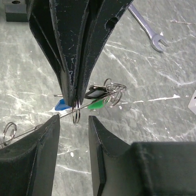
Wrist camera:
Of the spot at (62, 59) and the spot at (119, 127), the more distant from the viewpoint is the spot at (119, 127).
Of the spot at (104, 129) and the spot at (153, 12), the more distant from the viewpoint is the spot at (153, 12).
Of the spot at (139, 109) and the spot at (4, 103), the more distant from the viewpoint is the spot at (139, 109).
